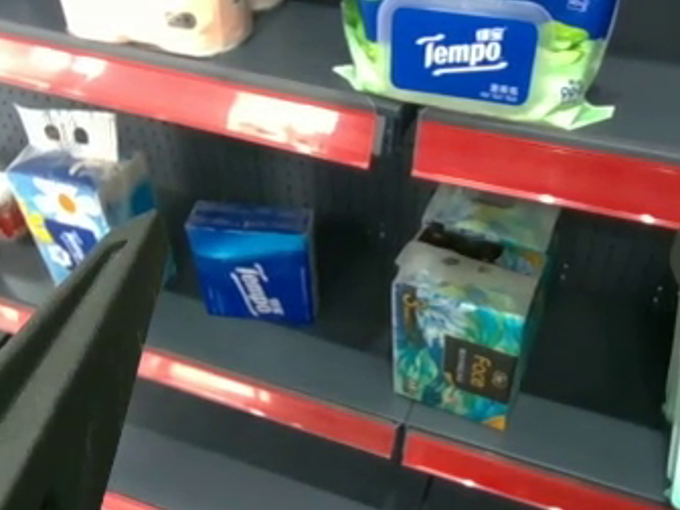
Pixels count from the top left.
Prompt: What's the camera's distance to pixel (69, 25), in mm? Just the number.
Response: 570

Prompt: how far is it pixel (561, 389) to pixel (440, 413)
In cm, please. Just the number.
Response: 15

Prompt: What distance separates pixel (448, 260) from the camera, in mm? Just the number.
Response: 638

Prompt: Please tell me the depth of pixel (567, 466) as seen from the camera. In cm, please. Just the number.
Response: 69

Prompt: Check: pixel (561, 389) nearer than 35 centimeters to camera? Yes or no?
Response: no

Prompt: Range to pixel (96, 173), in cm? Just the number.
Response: 80

